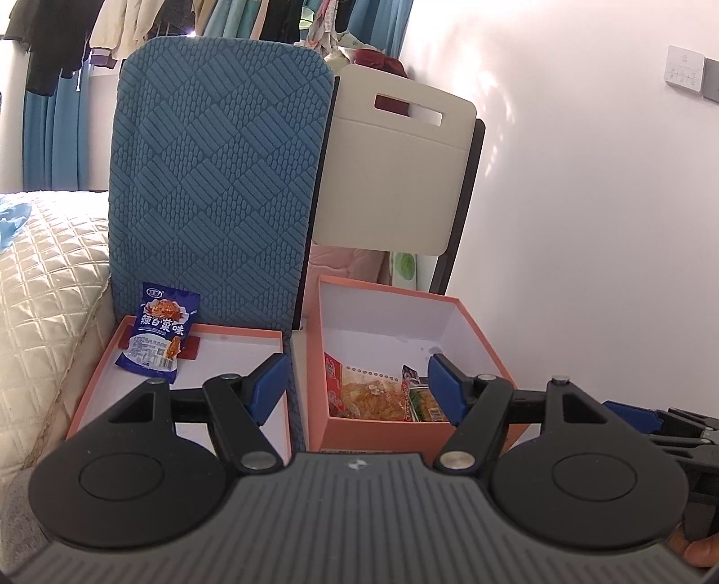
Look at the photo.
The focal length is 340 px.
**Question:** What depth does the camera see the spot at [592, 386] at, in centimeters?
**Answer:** 53.7 cm.

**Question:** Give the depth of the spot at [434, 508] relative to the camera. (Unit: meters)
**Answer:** 0.048 m.

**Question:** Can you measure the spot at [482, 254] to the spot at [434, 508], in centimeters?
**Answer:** 93.3 cm.

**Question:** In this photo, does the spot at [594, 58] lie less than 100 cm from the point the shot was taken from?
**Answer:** Yes.

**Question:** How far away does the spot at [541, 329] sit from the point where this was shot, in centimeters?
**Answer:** 69.3 cm.

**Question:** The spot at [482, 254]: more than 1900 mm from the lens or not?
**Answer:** No.

